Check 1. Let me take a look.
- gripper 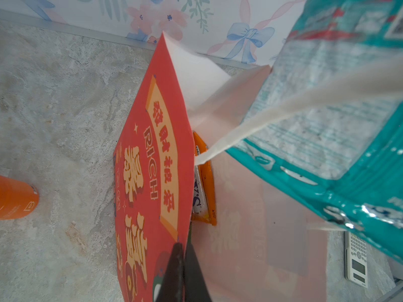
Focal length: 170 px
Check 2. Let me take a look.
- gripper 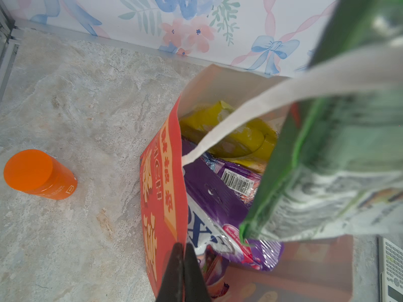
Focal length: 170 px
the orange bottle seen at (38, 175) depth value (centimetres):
19
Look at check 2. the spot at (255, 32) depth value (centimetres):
49
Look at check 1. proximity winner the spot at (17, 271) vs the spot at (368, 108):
spot at (368, 108)
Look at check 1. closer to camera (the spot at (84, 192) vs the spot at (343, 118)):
spot at (343, 118)
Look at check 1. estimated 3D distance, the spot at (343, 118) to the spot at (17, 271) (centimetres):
40
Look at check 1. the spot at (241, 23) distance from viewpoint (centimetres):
47
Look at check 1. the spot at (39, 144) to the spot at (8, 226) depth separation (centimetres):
4
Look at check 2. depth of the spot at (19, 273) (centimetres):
23
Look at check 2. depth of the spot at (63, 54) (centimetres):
36
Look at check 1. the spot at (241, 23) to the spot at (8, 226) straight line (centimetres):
63
